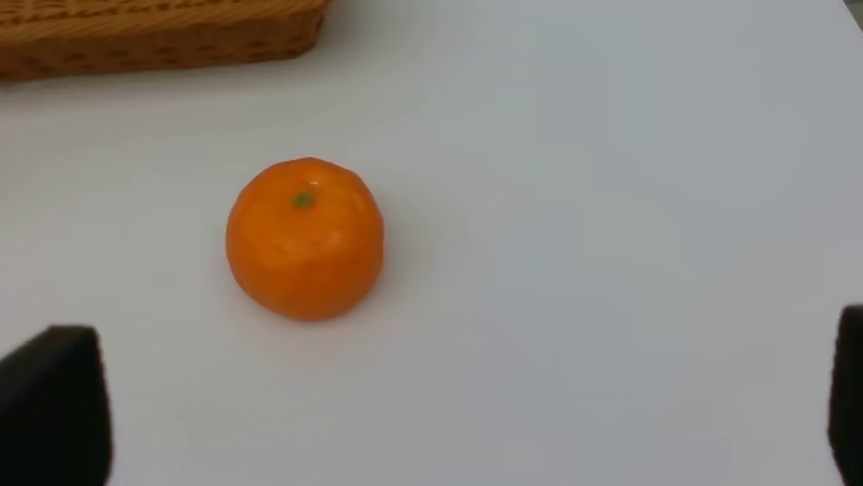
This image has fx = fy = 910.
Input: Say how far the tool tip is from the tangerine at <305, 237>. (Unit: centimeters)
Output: I estimate 27.6 cm.
